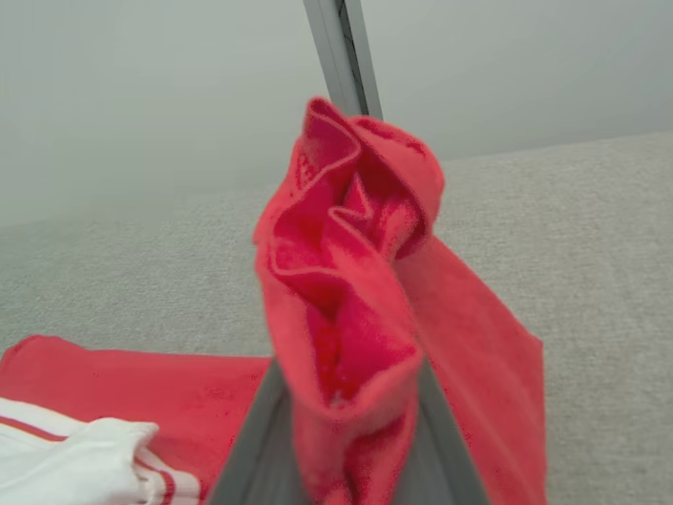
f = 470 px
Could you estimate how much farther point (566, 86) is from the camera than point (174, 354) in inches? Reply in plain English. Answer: Depth difference is 12.8 in.
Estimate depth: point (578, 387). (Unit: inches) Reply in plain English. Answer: That's 7.2 in.
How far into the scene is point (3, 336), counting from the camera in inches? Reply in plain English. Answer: That's 12.3 in.
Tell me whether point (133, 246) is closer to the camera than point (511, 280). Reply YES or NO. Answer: NO
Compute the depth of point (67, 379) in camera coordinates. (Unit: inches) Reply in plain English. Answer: I'd estimate 9.5 in.
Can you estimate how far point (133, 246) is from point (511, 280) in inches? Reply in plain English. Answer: Just about 11.2 in.
